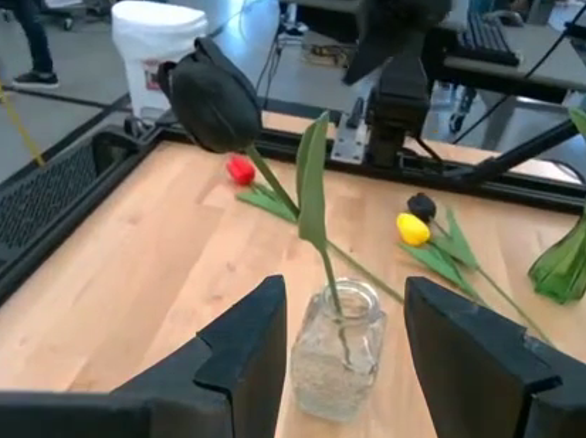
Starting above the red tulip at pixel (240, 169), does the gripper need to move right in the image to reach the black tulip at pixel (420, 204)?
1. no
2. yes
2
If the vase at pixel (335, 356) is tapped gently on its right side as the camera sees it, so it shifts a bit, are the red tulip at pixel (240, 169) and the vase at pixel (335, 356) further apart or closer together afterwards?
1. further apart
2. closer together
2
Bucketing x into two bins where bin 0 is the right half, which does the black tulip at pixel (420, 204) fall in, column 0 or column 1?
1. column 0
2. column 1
1
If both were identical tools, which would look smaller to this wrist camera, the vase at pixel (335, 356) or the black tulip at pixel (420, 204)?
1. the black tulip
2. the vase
1
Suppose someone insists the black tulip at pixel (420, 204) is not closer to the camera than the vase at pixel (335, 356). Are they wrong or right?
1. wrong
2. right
2
